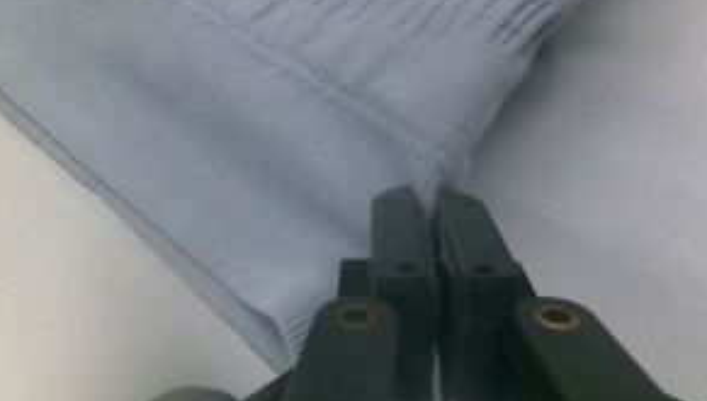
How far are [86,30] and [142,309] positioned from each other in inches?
3.47

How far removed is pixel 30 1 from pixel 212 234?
0.116m

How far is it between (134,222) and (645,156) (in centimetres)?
13.1

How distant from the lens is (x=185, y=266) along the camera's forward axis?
0.116 metres

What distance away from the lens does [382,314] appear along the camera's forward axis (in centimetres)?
6.9

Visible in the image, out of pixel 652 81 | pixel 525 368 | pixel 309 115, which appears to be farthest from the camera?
pixel 652 81

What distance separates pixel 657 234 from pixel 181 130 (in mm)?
123

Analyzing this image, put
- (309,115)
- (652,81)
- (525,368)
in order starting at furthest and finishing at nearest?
(652,81), (309,115), (525,368)

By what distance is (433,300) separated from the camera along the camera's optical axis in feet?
0.243

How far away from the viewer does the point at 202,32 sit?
14.0 cm

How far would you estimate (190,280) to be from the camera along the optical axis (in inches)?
4.64

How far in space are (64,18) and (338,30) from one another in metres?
0.095

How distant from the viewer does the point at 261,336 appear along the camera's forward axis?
3.94 inches

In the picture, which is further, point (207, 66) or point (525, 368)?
point (207, 66)

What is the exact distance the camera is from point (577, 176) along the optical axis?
0.137m

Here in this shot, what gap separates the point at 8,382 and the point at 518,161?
0.137 m

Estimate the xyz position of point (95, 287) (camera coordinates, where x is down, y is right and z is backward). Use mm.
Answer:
(22, -65, -136)

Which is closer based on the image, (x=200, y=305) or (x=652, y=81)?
(x=200, y=305)

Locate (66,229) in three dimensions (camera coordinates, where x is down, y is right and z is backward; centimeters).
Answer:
(0.8, -7.7, -14.4)

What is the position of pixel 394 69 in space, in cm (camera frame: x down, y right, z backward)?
(-2.9, 0.9, -11.5)

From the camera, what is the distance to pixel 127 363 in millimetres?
127

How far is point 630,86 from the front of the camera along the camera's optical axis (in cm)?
14.8
